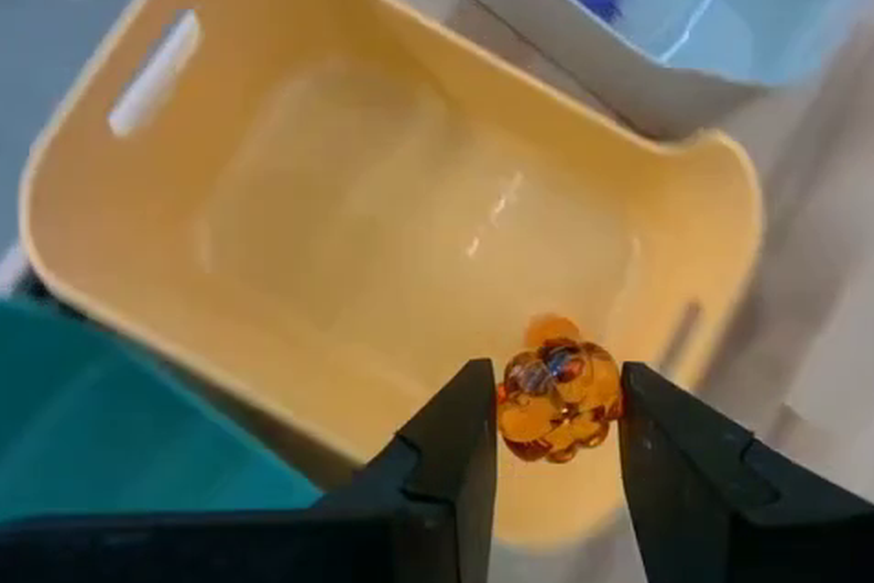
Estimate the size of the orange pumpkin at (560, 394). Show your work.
Actual span ≈ 2.3 cm
Opposite edges: (524, 459), (591, 341)
Apparent span = √((591 - 524)² + (459 - 341)²) = 136 px
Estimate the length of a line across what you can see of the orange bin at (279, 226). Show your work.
Actual span ≈ 20.7 cm
Opposite edges: (79, 79), (699, 376)
Apparent span = √((699 - 79)² + (376 - 79)²) = 687 px
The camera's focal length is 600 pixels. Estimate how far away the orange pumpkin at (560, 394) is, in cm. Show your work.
Distance = focal length · actual span / apparent span = 600 · 2.3 / 136 = 10.1 cm
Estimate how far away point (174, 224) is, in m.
0.230
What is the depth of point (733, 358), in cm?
26.1
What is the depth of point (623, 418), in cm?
9.6
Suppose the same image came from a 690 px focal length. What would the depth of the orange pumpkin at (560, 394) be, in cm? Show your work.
Distance = focal length · actual span / apparent span = 690 · 2.3 / 136 = 11.7 cm
